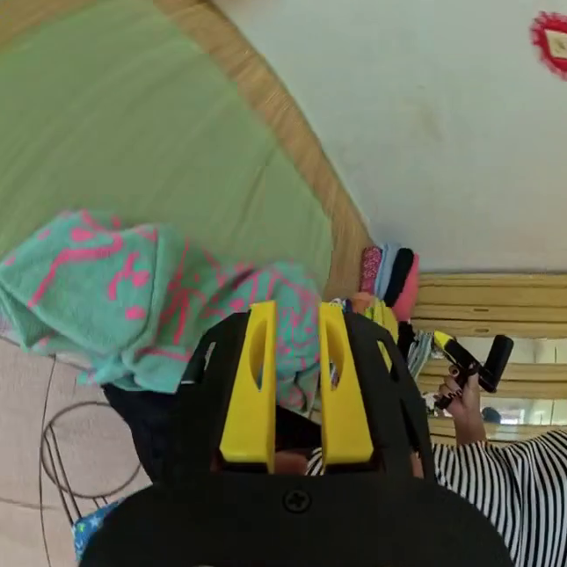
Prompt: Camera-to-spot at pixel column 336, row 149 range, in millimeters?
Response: ~876 millimetres.

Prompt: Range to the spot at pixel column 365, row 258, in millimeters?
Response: ~1122 millimetres.

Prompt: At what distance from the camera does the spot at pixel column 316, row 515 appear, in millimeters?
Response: ~38 millimetres.

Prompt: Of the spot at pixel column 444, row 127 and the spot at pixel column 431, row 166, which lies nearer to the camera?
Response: The spot at pixel column 444, row 127.

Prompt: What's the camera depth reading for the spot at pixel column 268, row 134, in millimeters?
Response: ~598 millimetres.

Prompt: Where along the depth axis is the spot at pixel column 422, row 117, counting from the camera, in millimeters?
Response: ~637 millimetres.

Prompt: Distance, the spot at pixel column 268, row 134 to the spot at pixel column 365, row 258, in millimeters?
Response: ~727 millimetres.

